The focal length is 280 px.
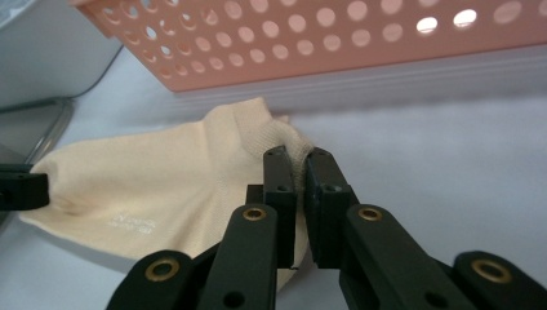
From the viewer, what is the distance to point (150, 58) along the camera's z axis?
7.69 inches

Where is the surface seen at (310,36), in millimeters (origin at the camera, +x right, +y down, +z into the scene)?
(20, -63, 149)

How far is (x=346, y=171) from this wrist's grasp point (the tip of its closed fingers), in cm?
3.3

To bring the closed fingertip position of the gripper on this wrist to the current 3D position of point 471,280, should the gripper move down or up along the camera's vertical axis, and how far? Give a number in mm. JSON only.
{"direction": "down", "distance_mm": 17}

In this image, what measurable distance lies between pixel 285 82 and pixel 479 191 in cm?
12.0

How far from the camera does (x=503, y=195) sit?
0.341 feet

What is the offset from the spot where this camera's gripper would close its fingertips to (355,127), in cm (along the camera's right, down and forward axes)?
(3.4, -2.1, 3.2)

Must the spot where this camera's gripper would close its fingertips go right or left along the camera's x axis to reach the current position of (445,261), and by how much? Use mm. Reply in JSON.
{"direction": "right", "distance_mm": 53}

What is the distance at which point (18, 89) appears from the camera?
0.28 metres

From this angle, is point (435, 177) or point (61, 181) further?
point (61, 181)

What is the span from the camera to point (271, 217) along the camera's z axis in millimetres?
67

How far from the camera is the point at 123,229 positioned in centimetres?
16.0

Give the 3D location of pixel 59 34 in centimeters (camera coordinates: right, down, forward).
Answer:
(-18.8, -10.7, 24.6)

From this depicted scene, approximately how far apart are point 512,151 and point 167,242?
15.0 cm

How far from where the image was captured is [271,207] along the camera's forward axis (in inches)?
2.80

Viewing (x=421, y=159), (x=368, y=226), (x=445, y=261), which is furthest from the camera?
(x=421, y=159)

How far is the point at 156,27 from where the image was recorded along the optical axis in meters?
0.17

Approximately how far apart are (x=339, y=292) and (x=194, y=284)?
0.229 feet

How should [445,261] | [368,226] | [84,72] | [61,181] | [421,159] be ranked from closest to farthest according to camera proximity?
1. [368,226]
2. [445,261]
3. [421,159]
4. [61,181]
5. [84,72]

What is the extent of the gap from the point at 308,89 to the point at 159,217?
0.11 meters

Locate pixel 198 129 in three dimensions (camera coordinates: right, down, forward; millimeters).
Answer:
(-48, -16, 182)

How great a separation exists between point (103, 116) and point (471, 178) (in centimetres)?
26.7

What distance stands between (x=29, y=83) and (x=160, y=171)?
20.8cm

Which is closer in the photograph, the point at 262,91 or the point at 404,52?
the point at 404,52

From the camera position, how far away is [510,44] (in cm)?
12.8

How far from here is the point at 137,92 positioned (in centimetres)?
24.6

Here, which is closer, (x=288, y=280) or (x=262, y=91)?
(x=288, y=280)
